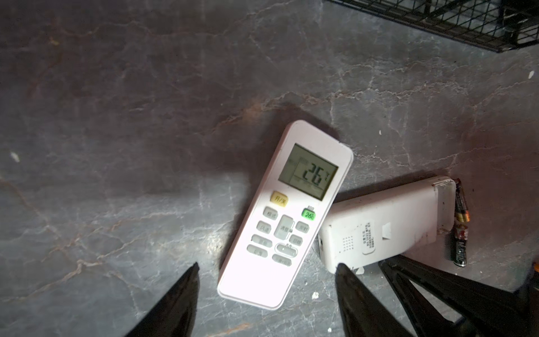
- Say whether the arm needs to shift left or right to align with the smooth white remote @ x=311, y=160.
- Right
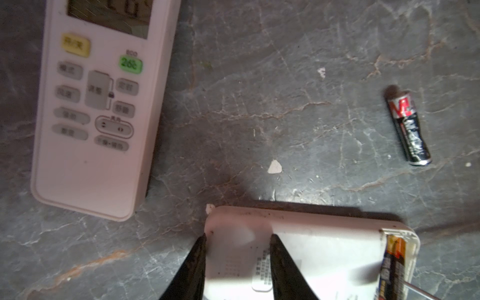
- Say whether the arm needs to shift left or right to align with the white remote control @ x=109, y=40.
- Left
